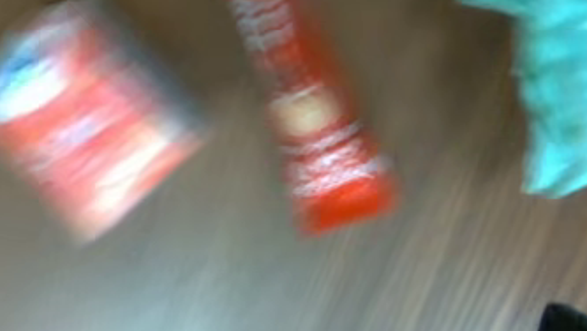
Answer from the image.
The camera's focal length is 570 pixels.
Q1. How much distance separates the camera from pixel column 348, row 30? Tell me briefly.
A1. Roughly 21.1 cm from the viewpoint.

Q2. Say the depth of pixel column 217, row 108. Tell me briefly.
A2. Estimated at 22.5 cm.

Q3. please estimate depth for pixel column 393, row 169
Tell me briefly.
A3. Looks like 22.7 cm.

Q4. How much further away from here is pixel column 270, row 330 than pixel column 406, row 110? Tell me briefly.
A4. By about 3.6 cm.

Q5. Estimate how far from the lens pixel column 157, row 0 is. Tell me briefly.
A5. Roughly 21.4 cm.

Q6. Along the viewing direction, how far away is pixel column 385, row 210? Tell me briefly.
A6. Pixel column 385, row 210 sits about 23.3 cm away.

